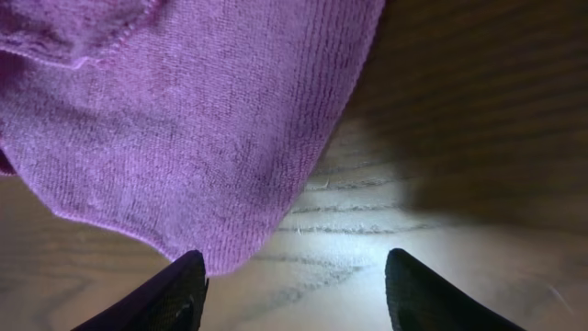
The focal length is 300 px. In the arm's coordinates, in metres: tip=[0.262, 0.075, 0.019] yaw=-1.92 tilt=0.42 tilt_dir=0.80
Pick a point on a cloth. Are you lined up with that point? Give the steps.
Cloth: at (175, 97)
Spot straight below the gripper: (319, 230)
Offset right in the picture ≈ -0.066 m
Offset up in the picture ≈ 0.053 m
Picture right, in the arm's axes = (cos(yaw), sin(yaw)) = (cos(-1.92), sin(-1.92)) = (-0.342, -0.940)
Picture up, in the arm's axes = (-sin(yaw), cos(yaw)) = (0.940, -0.342)
Move = offset right * picture right + offset up * picture up = -0.066 * (-0.342, -0.940) + 0.053 * (0.940, -0.342) = (0.072, 0.044) m
Target = tip + move = (0.262, 0.075) + (0.072, 0.044) = (0.334, 0.119) m
Length of the move = sqrt(0.072^2 + 0.044^2) = 0.084 m
Lined up (within 0.02 m)? 0.084 >= 0.02, so no
